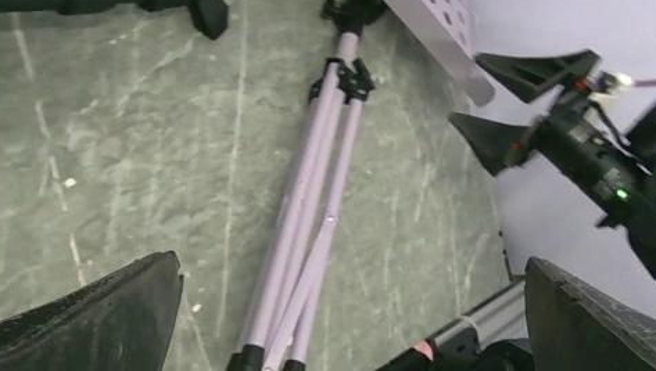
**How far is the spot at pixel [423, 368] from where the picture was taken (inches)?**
27.1in.

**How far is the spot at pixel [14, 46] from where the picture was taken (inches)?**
17.5in.

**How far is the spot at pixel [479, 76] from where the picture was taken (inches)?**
29.4in.

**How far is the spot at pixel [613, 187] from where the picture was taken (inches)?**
21.9in.

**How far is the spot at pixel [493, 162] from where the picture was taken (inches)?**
25.8in.

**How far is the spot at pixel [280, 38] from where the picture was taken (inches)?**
24.7in.

